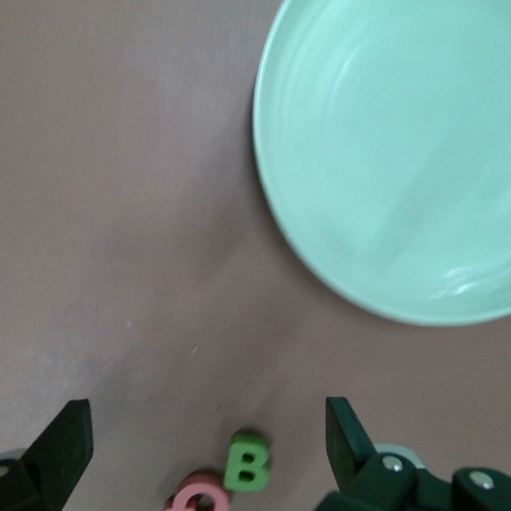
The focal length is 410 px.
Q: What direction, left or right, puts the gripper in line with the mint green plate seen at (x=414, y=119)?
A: Right, no doubt.
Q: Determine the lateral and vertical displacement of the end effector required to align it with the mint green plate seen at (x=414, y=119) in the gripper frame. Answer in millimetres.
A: Move 105 mm right and 125 mm up.
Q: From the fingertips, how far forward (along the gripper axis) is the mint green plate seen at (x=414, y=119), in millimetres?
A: 64 mm along the approach axis.
